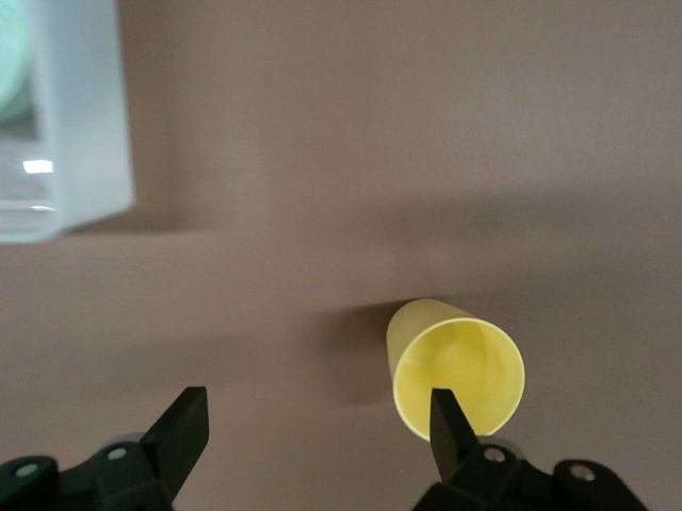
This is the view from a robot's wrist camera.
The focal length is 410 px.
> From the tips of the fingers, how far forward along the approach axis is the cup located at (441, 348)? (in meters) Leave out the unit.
0.15
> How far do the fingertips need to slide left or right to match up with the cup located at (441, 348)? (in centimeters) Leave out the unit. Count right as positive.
+8
